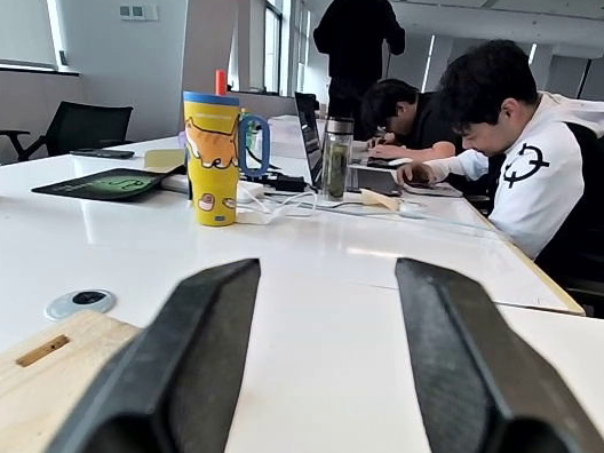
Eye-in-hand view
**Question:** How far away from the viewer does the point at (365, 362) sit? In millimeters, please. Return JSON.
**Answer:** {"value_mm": 298}

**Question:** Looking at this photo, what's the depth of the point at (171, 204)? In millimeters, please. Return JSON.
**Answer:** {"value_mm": 702}

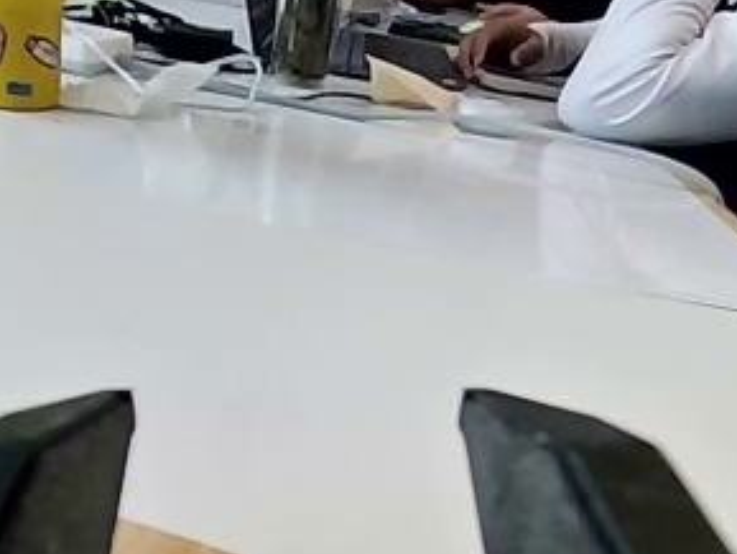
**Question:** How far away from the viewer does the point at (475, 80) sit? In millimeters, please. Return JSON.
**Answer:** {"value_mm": 1012}

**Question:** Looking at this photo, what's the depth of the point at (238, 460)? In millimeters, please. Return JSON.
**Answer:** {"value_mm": 226}

